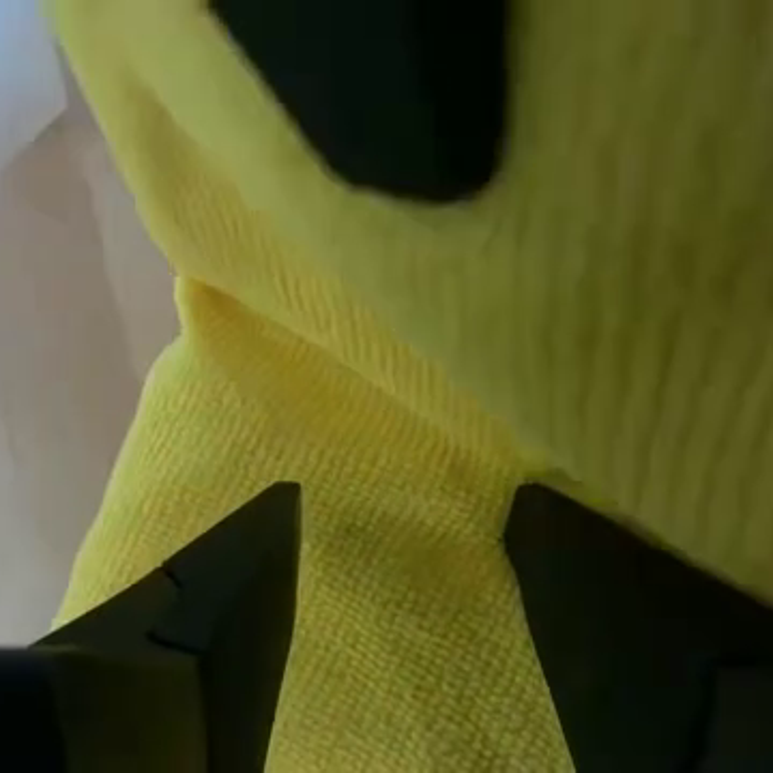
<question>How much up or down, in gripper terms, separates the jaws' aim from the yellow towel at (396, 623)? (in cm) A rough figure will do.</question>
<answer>2 down</answer>
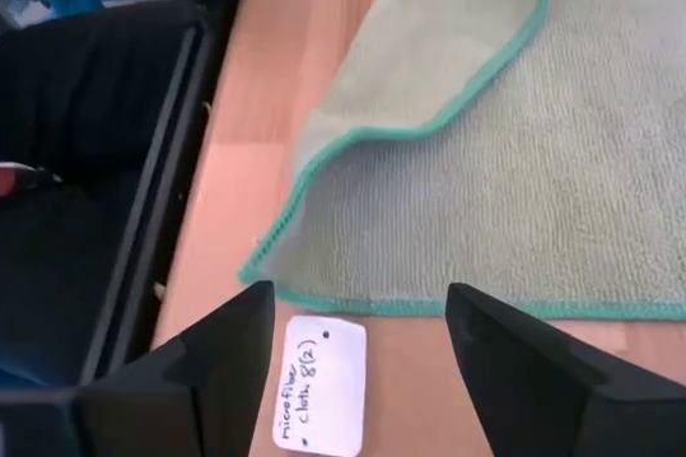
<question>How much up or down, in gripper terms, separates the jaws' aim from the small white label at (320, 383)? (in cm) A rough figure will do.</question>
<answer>6 down</answer>
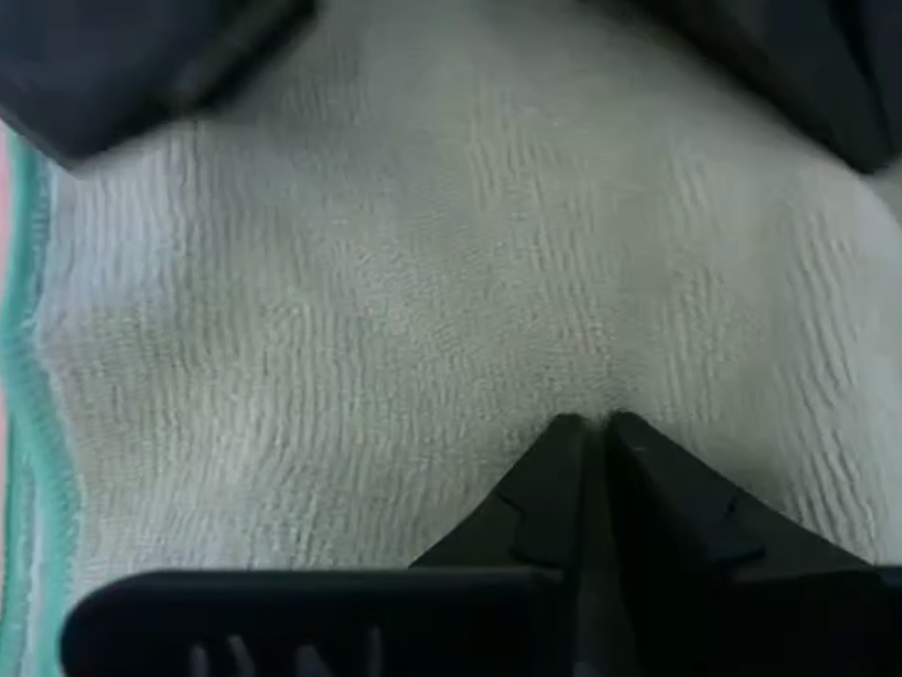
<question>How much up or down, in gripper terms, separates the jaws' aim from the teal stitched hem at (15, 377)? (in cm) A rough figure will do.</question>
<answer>1 up</answer>
